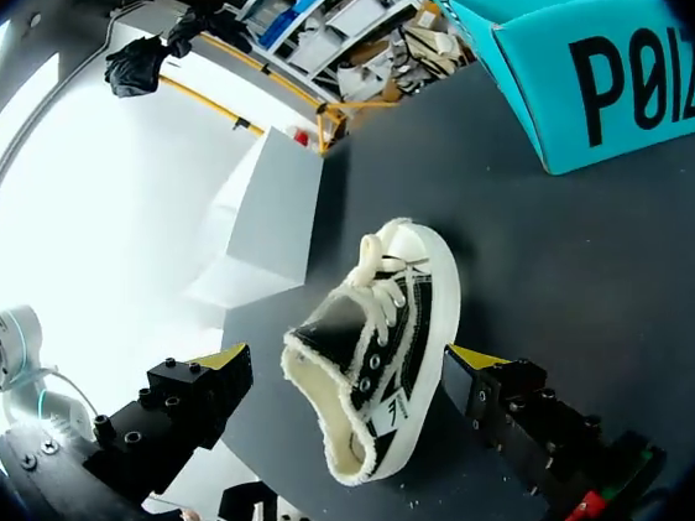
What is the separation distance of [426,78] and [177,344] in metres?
2.17

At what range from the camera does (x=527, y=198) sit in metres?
0.20

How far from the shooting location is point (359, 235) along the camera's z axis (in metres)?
0.36

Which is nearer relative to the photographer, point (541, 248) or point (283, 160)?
point (541, 248)

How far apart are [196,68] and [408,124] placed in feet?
6.81

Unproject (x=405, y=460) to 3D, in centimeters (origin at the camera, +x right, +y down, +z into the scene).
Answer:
(5.3, 18.6, 18.6)

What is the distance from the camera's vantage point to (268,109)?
6.038 ft

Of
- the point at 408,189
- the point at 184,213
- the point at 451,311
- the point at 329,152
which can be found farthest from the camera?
the point at 184,213

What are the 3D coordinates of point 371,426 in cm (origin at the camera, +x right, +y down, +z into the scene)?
(1.7, 12.2, 16.4)

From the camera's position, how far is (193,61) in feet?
4.31

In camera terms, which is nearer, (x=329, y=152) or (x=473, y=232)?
(x=473, y=232)

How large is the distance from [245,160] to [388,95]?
1.69 meters

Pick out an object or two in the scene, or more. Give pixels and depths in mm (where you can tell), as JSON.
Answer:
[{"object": "teal shoebox", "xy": [620, 77]}, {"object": "shoe", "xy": [379, 348], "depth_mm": 176}]

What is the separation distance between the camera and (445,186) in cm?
28.0

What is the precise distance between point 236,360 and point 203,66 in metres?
2.28

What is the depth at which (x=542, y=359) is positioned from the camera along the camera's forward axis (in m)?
0.15

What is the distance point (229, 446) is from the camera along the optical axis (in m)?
0.45

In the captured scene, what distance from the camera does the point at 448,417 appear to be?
187 mm
